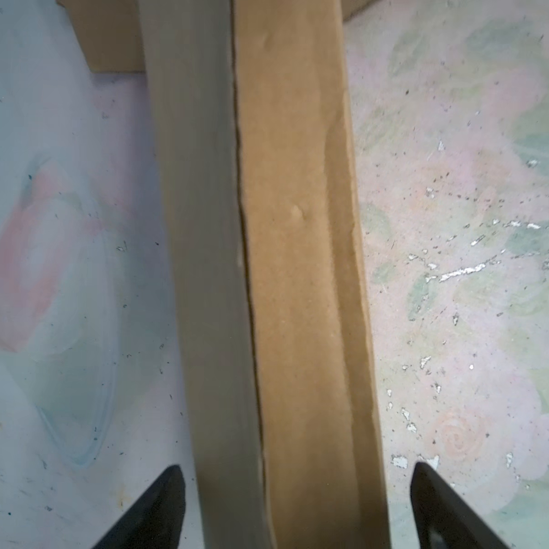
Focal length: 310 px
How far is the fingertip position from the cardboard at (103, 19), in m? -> 0.326 m
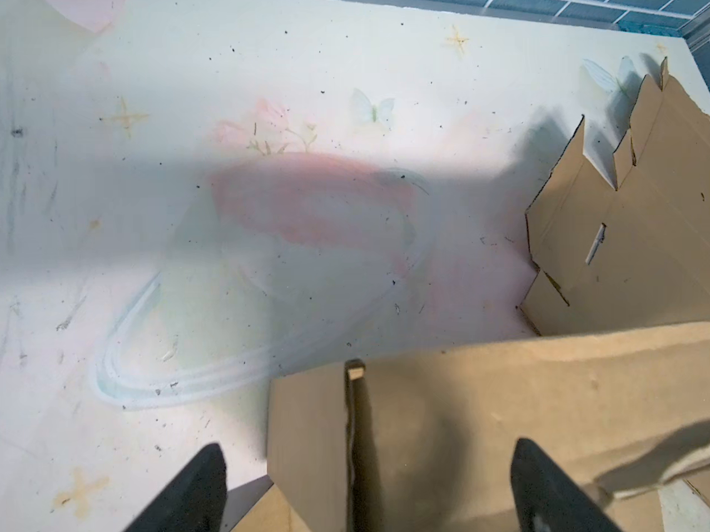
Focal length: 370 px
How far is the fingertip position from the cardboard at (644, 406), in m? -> 0.117 m
